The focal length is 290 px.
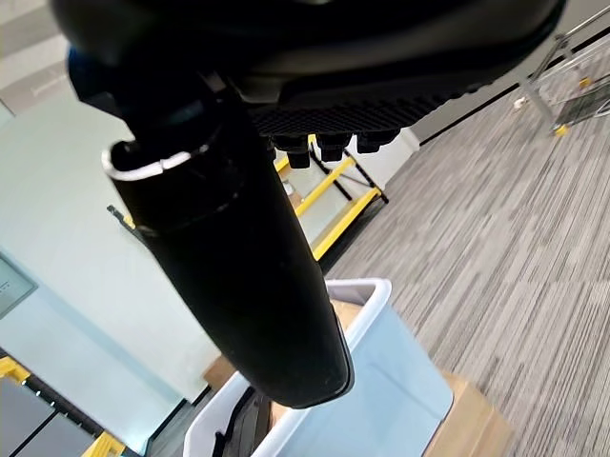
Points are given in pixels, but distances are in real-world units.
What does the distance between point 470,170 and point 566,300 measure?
138.3cm

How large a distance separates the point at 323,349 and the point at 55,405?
125.0cm

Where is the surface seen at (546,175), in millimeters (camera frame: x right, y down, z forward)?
(1081, -282, 1284)

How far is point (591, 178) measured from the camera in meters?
1.063

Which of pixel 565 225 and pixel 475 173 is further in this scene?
pixel 475 173

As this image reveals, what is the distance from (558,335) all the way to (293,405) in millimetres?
956

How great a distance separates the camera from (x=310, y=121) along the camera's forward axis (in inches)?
2.49

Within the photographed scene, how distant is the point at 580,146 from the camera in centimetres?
124.6

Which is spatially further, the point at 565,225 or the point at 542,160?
the point at 542,160

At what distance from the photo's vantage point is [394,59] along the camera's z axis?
4.4cm

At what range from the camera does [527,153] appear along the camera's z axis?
5.127 ft

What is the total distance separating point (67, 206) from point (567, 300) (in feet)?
8.962

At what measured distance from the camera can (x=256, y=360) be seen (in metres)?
0.059

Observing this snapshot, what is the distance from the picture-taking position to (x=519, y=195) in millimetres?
1330

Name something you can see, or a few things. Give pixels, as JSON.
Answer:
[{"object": "box", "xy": [371, 370]}]

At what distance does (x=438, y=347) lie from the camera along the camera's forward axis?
101.1 centimetres

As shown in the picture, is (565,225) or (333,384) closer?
(333,384)

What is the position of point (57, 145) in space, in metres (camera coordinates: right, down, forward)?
(-1.758, -0.668, 2.047)
